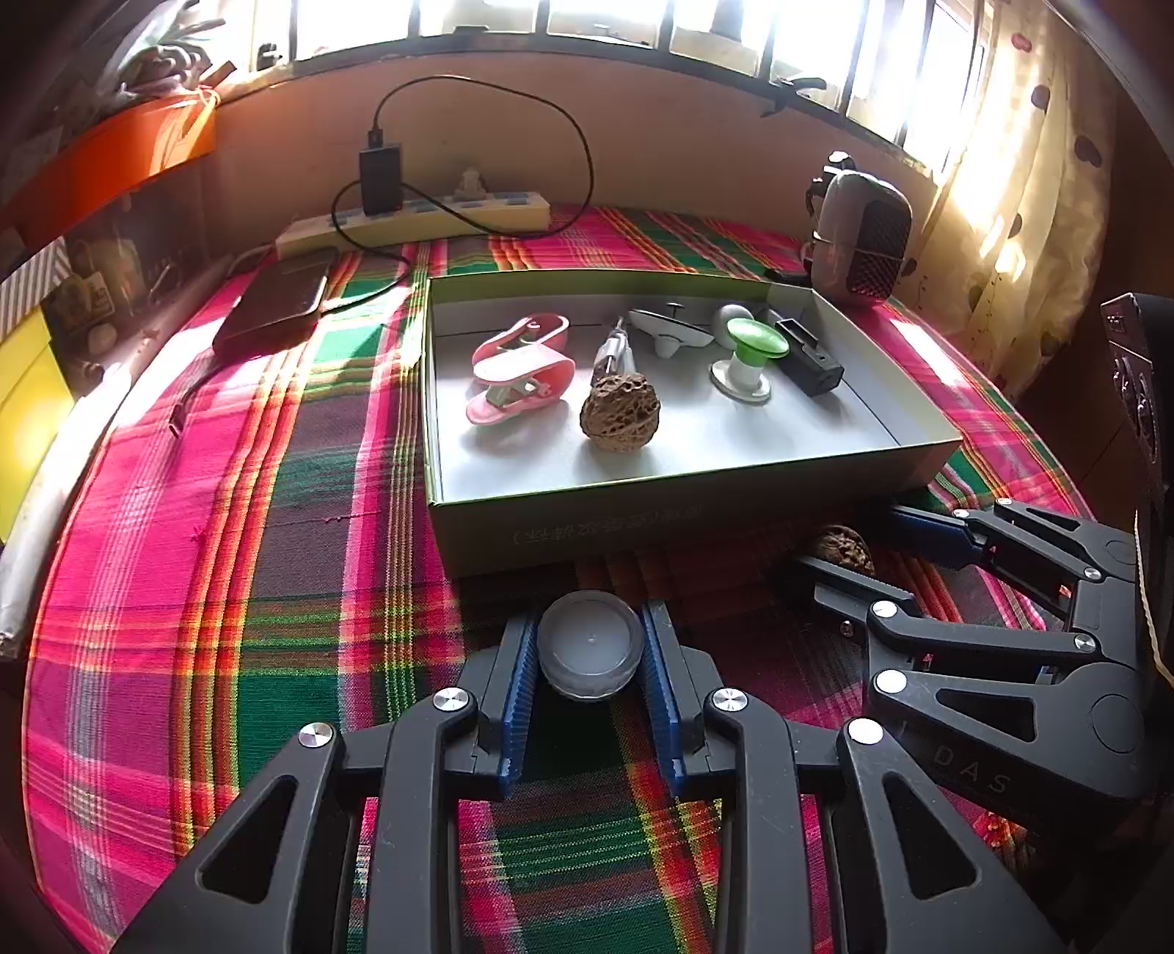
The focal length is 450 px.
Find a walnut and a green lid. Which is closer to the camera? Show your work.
Walnut: pixel (621, 409), depth ≈ 15.8 cm
Green lid: pixel (756, 339), depth ≈ 19.6 cm
Compare the depths: 15.8 < 19.6
Answer: walnut
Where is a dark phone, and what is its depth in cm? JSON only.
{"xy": [275, 312], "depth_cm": 21.3}
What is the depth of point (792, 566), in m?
0.134
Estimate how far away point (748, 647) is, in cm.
13.0
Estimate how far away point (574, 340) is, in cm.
22.6
